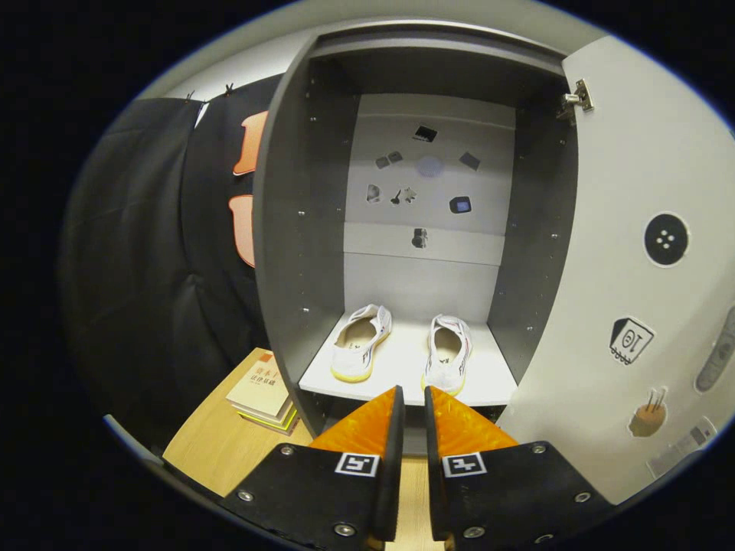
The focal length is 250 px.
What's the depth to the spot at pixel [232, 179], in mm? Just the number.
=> 772
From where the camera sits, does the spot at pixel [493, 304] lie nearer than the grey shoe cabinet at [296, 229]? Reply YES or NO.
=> NO
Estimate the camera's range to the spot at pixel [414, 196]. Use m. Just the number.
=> 0.498
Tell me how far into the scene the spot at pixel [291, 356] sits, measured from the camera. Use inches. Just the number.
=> 13.1
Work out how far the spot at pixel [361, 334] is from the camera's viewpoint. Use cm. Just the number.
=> 39.1
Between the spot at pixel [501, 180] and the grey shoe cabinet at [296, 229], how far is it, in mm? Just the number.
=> 424
